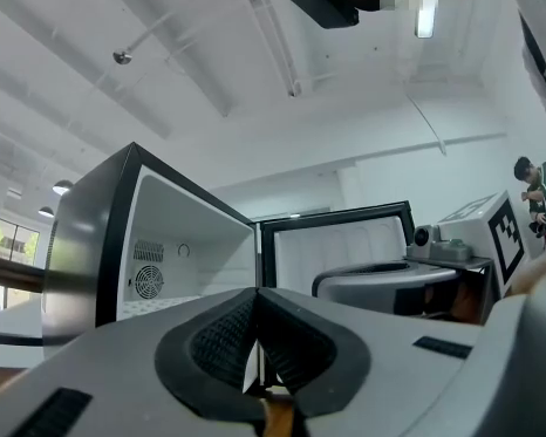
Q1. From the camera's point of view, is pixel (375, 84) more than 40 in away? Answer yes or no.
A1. yes

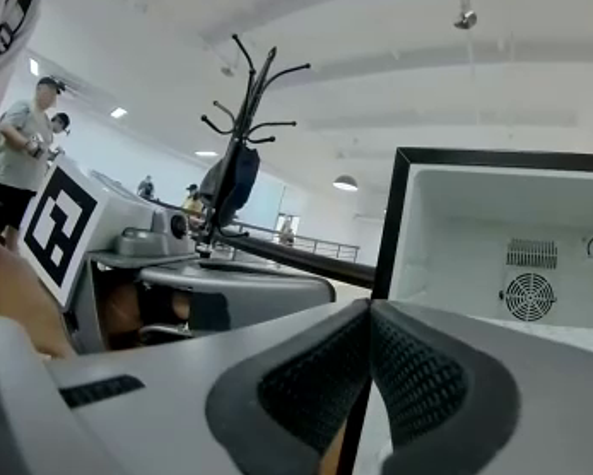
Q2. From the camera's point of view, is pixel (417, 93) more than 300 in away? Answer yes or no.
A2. no

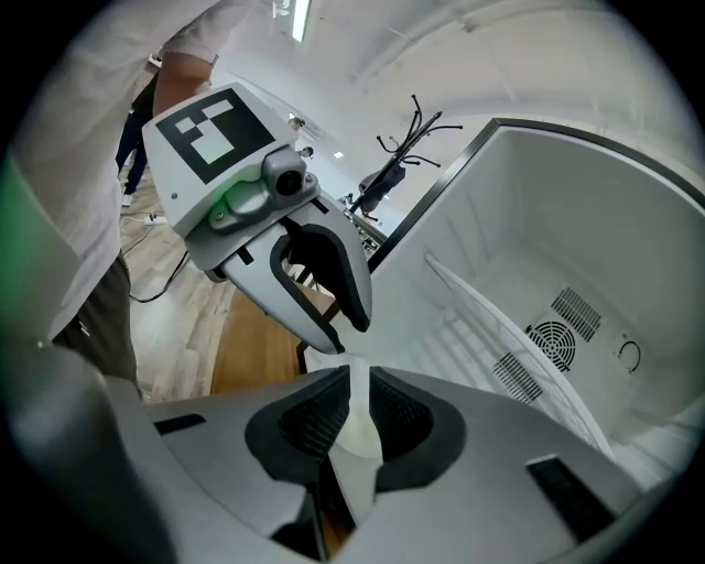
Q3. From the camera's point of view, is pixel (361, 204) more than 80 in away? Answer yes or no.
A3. no

